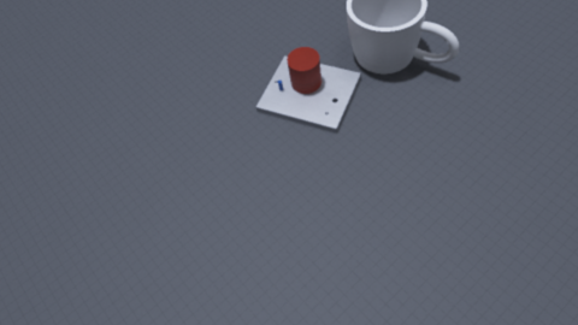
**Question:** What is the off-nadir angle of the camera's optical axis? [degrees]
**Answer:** 33

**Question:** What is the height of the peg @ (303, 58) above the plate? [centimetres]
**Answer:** 4

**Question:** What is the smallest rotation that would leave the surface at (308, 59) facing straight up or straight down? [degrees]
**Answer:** 0

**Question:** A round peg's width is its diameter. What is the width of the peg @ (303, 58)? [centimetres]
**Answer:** 3

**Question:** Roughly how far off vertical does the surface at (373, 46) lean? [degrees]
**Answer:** 4

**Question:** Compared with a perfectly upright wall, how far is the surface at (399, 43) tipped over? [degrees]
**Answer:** 3

